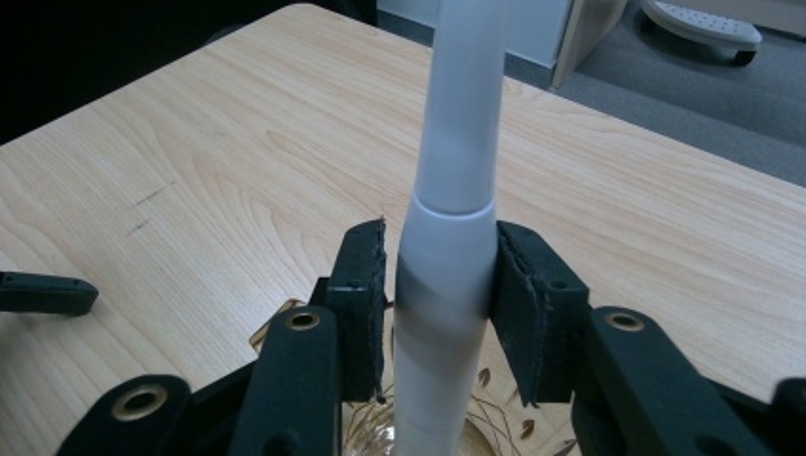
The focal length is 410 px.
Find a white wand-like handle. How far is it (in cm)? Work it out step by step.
Location: (445, 261)
Opposite edges: (405, 221), (494, 234)
Size in pixels = sqrt((494 - 405)^2 + (234 - 221)^2) = 90 px
True size: about 1.9 cm
Depth = focal length * true size / size in pixels = 410 * 1.9 / 90 = 8.7 cm
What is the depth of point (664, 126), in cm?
124.9
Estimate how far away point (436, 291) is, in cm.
8.8
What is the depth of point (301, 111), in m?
0.350
